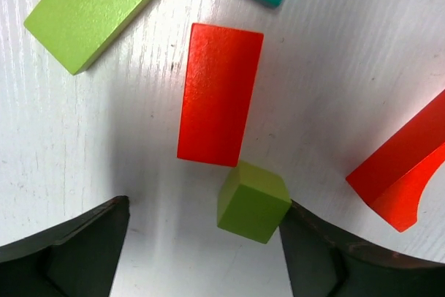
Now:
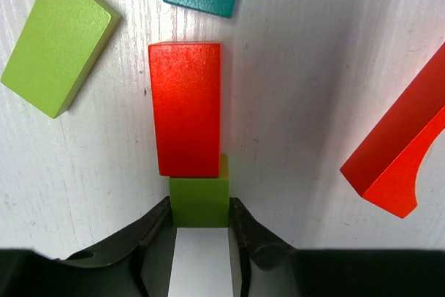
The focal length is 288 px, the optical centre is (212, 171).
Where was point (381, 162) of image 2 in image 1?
[391, 174]
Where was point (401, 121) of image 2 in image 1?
[414, 139]
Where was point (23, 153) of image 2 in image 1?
[27, 108]
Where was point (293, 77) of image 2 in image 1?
[320, 79]
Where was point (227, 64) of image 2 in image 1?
[260, 54]
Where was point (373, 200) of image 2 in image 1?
[378, 211]
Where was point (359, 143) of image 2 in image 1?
[368, 155]
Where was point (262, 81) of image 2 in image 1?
[290, 78]
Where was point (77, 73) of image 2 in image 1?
[110, 32]
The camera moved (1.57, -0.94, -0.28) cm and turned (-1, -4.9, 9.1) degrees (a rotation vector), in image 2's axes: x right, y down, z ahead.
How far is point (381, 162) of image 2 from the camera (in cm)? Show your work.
In image 1: (391, 174)
Lens distortion: small
Without the rotation = (391, 174) rotated by (1, 4.9, -9.1) degrees = (425, 137)
Shift in x = 425 − 381 = 44 px
Pixels from centre = 425 − 212 = 213 px
Depth = (focal length × move right − pixels from centre × move ahead) / shift = (288 × 1.57 − 213 × (-0.28)) / 44 = (452.16 − (-59.64)) / 44 = 511.8 / 44 = 11.6 cm
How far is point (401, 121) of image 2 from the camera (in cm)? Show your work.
In image 1: (414, 139)
Lens distortion: small
Without the rotation = (414, 139) rotated by (1, 4.9, -9.1) degrees = (445, 96)
Shift in x = 445 − 401 = 44 px
Pixels from centre = 445 − 212 = 233 px
Depth = (focal length × move right − pixels from centre × move ahead) / shift = (288 × 1.57 − 233 × (-0.28)) / 44 = (452.16 − (-65.24)) / 44 = 517.4 / 44 = 11.8 cm
